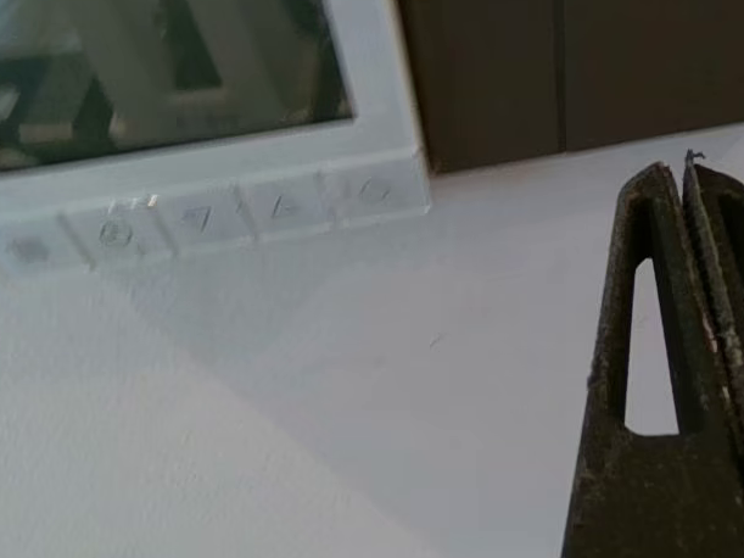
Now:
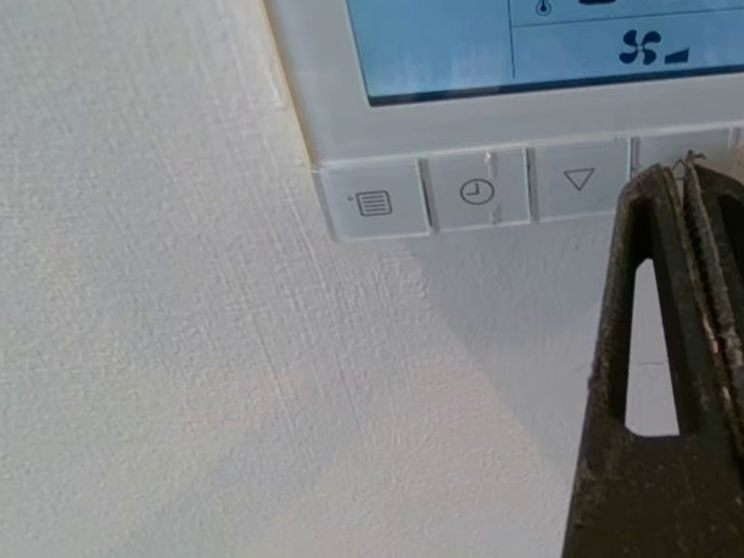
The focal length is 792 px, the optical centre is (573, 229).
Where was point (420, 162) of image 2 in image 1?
[58, 216]
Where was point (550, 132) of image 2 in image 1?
[163, 182]
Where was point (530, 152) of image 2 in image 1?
[150, 200]
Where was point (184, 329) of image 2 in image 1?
out of view
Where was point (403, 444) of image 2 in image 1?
[165, 445]
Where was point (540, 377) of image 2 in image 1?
[272, 379]
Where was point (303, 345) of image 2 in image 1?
[44, 365]
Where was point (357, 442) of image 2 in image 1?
[122, 447]
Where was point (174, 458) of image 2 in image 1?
out of view
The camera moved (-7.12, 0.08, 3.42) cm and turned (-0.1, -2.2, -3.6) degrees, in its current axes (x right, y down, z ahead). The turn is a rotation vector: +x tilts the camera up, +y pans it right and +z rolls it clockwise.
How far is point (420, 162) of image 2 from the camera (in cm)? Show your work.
Match in image 1: (58, 216)
Lens distortion: small
With the camera's turn undone = (58, 216) rotated by (0.1, 2.2, 3.6) degrees = (102, 184)
Parallax in x = 102 − 420 = -318 px
Pixels from centre = 102 − 573 = -471 px
Depth = (focal length × move right − pixels from centre × move ahead) ÷ parallax = (792 × (-7.12) − (-471) × 3.42) ÷ (-318) = (-5639.04 − (-1610.82)) ÷ (-318) = -4028.22 ÷ (-318) = 12.7 cm
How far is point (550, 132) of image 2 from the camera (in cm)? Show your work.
Match in image 1: (163, 182)
Lens distortion: small
With the camera's turn undone = (163, 182) rotated by (0.1, 2.2, 3.6) degrees = (204, 157)
Parallax in x = 204 − 550 = -346 px
Pixels from centre = 204 − 573 = -369 px
Depth = (focal length × move right − pixels from centre × move ahead) ÷ parallax = (792 × (-7.12) − (-369) × 3.42) ÷ (-346) = (-5639.04 − (-1261.98)) ÷ (-346) = -4377.06 ÷ (-346) = 12.7 cm
